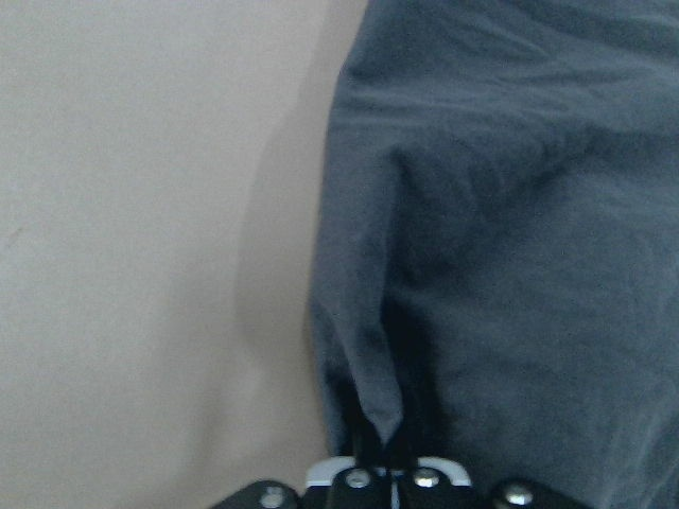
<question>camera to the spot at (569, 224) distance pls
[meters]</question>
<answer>~0.187 m</answer>
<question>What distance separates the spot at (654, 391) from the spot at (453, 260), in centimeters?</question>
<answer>~9.6 cm</answer>
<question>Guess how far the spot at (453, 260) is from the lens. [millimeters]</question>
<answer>~169 mm</answer>
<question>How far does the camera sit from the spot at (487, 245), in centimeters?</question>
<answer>~17.5 cm</answer>
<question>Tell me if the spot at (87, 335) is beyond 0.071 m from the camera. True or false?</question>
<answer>True</answer>
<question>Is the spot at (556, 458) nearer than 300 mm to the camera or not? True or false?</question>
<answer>True</answer>
